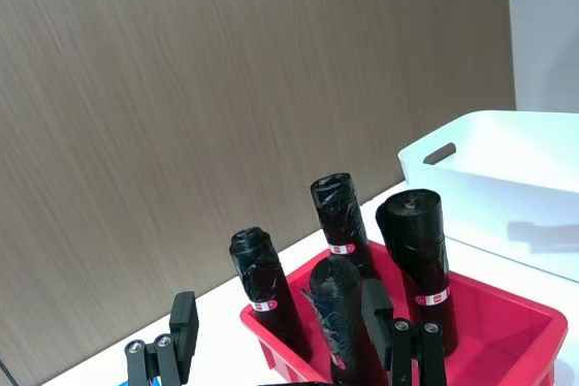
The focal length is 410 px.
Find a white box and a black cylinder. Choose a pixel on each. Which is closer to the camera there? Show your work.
White box: at (514, 182), depth ~ 41.9 cm
Black cylinder: at (253, 253), depth ~ 37.7 cm
Depths: 37.7 < 41.9
Closer: black cylinder
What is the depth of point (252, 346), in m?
0.485
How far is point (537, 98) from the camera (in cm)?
81.5
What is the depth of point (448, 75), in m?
0.753
